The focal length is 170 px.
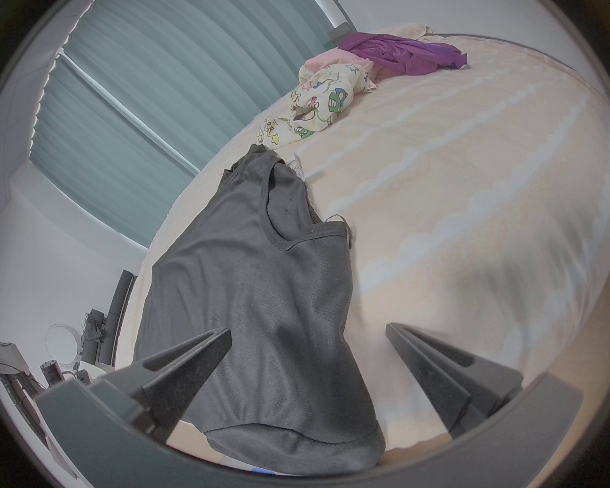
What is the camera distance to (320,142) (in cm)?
23.6

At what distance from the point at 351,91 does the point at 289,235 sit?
27.8 cm

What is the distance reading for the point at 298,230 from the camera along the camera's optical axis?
6.10 inches

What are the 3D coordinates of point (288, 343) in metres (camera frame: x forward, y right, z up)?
(0.103, -0.011, -0.065)

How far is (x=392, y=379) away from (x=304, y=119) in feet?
1.14

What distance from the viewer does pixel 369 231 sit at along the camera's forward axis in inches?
4.80

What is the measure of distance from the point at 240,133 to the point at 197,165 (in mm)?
851

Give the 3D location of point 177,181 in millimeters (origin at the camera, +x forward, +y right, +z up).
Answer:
(1469, -1333, 654)

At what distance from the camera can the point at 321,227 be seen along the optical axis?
0.13 metres

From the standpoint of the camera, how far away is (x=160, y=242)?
0.72 m

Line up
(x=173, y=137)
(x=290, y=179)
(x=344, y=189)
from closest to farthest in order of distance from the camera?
(x=344, y=189), (x=290, y=179), (x=173, y=137)

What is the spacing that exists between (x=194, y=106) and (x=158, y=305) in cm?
161.4

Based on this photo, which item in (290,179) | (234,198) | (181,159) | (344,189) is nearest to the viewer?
(344,189)

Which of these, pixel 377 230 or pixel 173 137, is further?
pixel 173 137

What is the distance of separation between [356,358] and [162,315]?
0.37 m

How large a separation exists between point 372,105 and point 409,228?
246mm

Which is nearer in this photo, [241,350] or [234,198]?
[241,350]

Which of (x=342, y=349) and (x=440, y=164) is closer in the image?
(x=342, y=349)

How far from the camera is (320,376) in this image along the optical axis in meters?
0.08

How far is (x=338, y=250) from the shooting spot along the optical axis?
11.7cm

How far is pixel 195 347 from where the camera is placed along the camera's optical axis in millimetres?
61

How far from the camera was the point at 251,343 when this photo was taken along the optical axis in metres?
0.12

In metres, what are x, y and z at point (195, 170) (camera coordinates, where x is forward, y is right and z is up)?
(1.448, -1.101, 0.738)
